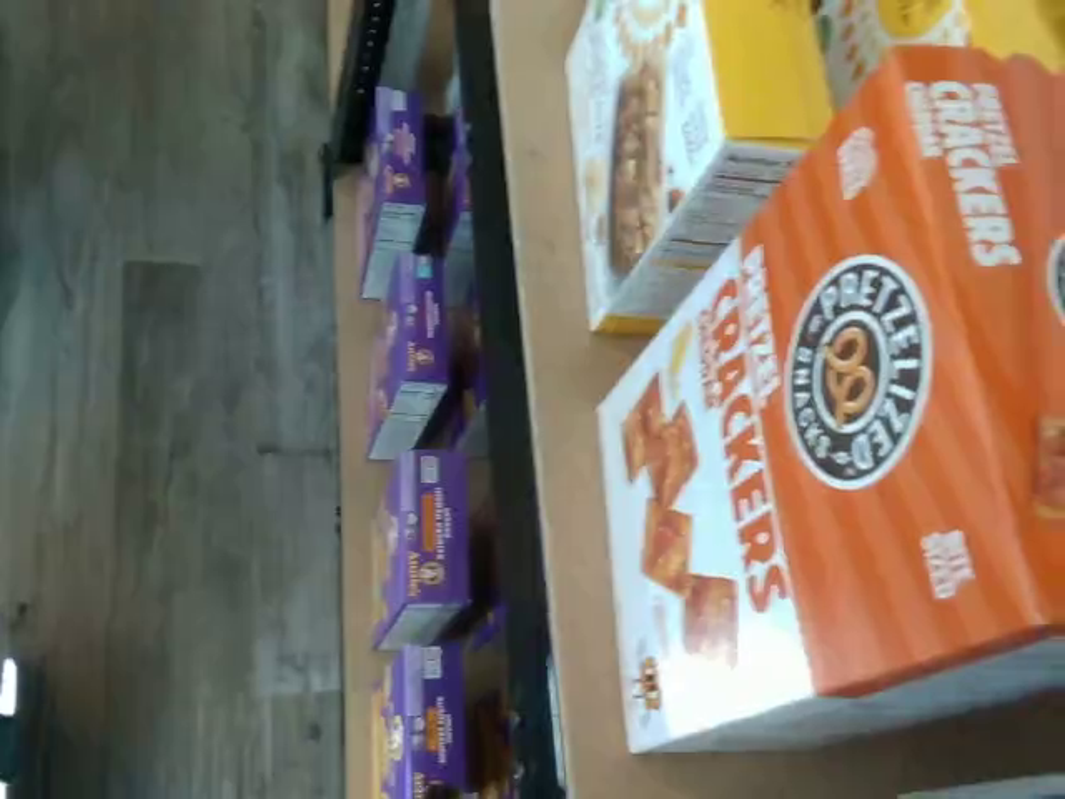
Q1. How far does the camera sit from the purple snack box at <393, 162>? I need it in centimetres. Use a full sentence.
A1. The distance from the camera to the purple snack box at <393, 162> is 98.4 centimeters.

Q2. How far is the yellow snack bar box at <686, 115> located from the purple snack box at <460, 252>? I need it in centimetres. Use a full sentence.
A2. The Euclidean distance from the yellow snack bar box at <686, 115> to the purple snack box at <460, 252> measures 72.6 centimeters.

